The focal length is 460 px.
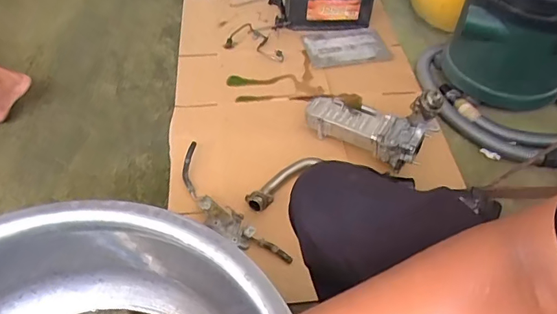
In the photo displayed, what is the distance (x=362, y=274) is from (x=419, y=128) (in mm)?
755

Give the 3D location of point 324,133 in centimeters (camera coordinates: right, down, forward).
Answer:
(13.2, -6.7, 130.7)

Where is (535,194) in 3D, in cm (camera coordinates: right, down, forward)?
(66.0, 9.7, 118.2)

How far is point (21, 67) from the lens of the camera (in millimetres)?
1532

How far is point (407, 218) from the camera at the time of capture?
490 millimetres

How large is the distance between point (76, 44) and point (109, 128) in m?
0.422

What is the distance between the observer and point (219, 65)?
5.033 ft

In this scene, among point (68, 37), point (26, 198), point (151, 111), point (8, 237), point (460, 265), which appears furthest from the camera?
point (68, 37)

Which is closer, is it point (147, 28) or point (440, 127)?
point (440, 127)

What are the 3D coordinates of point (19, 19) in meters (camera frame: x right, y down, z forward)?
(-0.931, -0.495, 1.655)

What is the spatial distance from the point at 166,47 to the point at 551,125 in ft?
4.115

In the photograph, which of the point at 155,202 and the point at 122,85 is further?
the point at 122,85

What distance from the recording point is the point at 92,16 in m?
1.561

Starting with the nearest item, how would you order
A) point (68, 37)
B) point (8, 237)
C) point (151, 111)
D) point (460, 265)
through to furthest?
point (460, 265)
point (8, 237)
point (151, 111)
point (68, 37)

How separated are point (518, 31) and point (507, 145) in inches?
12.65

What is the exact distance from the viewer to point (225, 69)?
152.7cm

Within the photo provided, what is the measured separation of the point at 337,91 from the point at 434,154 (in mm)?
412

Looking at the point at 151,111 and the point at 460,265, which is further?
the point at 151,111

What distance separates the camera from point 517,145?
1.319 meters

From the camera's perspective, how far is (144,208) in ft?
1.780

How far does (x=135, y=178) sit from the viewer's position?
48.10 inches

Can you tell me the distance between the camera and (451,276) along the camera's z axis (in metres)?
0.322

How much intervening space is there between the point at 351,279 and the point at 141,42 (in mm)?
1310
